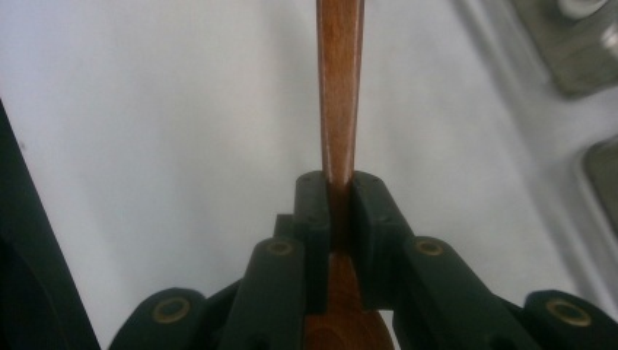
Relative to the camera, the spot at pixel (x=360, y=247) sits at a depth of three inches.
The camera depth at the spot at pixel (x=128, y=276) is six inches.
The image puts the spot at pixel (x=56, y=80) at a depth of six inches.
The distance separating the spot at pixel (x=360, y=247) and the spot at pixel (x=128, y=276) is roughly five inches.
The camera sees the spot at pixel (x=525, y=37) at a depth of six inches.
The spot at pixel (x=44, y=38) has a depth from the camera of six inches.
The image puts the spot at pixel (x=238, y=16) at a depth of six inches.
